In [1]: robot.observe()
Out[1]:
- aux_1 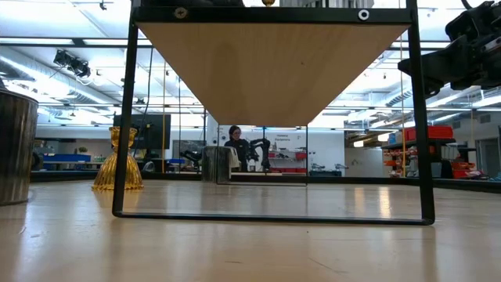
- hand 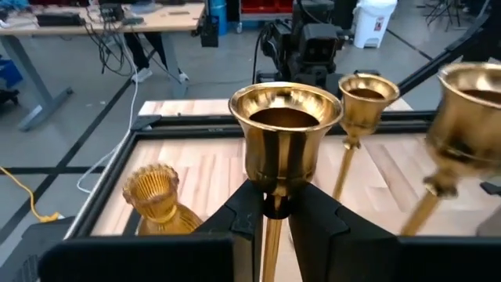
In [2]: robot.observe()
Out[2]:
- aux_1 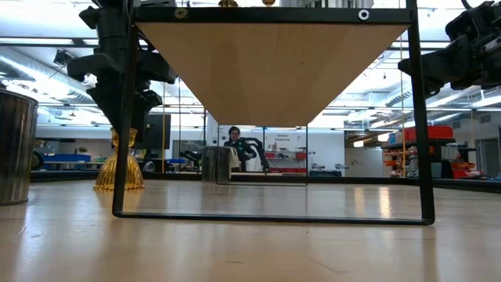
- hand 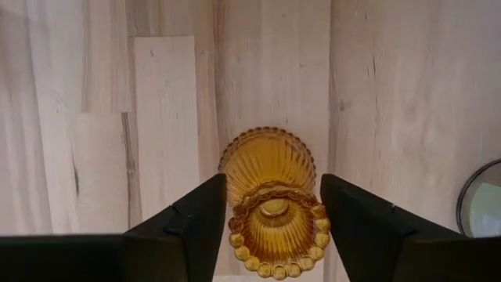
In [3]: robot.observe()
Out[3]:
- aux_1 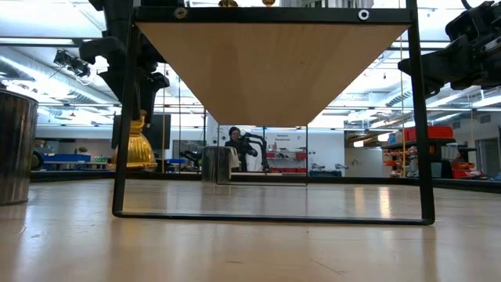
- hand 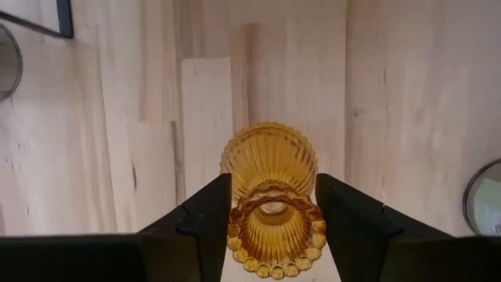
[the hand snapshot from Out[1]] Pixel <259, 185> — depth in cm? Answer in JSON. {"estimate_cm": 8.8}
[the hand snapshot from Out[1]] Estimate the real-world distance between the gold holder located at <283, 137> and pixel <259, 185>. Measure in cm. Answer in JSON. {"estimate_cm": 2.2}
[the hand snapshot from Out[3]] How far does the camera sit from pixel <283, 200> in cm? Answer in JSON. {"estimate_cm": 9.7}
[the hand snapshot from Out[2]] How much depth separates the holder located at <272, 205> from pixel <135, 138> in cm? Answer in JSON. {"estimate_cm": 7.5}
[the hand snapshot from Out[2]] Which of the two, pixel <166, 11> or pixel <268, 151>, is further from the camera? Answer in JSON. {"estimate": "pixel <166, 11>"}
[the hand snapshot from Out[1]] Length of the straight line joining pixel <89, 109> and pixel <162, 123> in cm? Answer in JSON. {"estimate_cm": 220.1}
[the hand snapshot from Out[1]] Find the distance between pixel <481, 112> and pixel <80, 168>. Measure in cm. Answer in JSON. {"estimate_cm": 211.6}
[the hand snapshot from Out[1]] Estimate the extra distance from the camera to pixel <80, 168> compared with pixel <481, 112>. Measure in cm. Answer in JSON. {"estimate_cm": 168.3}
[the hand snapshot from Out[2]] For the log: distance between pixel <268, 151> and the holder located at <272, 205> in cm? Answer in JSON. {"estimate_cm": 2.4}
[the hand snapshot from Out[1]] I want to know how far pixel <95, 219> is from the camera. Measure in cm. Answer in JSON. {"estimate_cm": 43.2}
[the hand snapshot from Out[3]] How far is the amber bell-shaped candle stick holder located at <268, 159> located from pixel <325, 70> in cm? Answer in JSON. {"estimate_cm": 12.9}
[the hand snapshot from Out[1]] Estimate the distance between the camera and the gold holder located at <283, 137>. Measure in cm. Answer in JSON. {"estimate_cm": 7.5}
